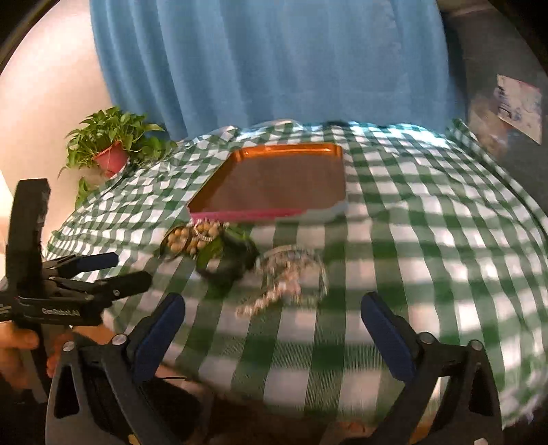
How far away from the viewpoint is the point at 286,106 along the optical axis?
578 millimetres

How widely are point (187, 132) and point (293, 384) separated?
2.662ft

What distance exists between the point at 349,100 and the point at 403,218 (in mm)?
404

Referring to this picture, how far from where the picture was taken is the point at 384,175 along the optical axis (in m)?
0.32

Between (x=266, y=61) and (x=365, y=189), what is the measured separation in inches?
20.05

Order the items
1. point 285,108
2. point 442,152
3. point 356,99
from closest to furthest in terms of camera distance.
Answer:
point 442,152 < point 356,99 < point 285,108

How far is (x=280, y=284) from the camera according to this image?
0.20 metres

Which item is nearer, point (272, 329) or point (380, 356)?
point (380, 356)

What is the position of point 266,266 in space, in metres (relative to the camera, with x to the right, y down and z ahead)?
(-0.007, 0.037, 0.229)

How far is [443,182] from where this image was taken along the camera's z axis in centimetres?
27.3

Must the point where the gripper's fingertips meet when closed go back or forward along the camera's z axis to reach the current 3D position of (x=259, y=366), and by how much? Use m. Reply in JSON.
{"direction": "forward", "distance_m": 0.020}

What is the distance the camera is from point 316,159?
1.344 feet

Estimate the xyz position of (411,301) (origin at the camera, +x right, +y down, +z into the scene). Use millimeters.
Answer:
(127, 63, 156)

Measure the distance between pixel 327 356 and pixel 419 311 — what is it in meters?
0.09

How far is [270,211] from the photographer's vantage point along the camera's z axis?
271 mm

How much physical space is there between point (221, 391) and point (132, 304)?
16.5 cm

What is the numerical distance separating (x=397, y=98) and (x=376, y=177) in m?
0.31

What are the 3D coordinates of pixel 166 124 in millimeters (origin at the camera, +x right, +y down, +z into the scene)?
(-395, -403, 636)

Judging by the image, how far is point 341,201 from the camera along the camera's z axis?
0.906 feet

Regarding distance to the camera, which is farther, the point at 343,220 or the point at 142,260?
the point at 142,260

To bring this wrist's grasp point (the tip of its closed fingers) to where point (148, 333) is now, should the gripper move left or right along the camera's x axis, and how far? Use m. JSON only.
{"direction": "left", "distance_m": 0.053}

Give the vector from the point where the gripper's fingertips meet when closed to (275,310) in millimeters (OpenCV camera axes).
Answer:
(1, 37, 58)

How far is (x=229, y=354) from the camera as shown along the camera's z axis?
16.1 centimetres

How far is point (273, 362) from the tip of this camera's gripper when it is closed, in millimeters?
73

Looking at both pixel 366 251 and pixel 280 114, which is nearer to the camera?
pixel 366 251

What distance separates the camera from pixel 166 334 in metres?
0.08

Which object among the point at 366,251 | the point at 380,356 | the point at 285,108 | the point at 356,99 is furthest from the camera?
the point at 285,108
